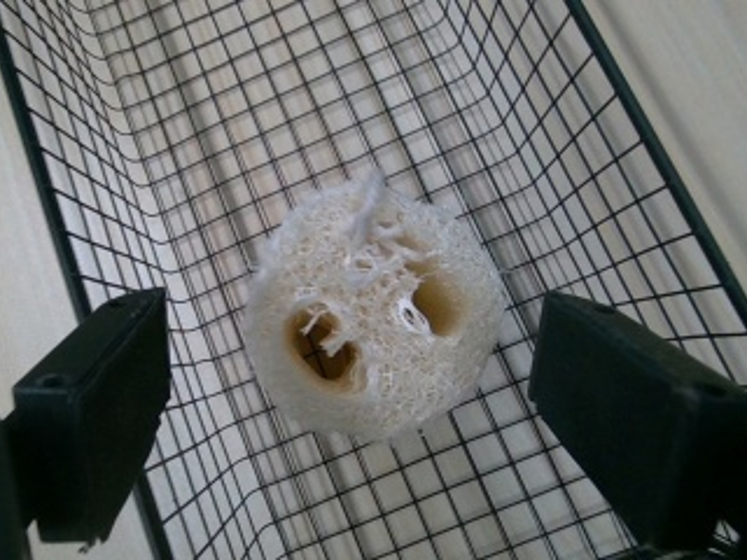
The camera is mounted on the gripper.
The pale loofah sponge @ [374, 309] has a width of 58 mm.
